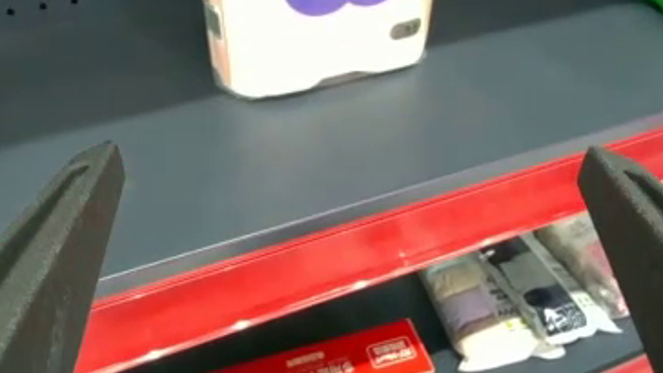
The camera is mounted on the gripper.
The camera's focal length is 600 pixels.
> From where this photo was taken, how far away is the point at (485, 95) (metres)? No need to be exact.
0.42
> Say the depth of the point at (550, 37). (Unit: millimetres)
485
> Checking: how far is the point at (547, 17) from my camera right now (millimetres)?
512
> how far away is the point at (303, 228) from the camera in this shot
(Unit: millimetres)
329
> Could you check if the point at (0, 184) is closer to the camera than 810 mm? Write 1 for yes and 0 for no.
1
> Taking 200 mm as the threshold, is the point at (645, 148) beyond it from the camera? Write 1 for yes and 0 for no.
1
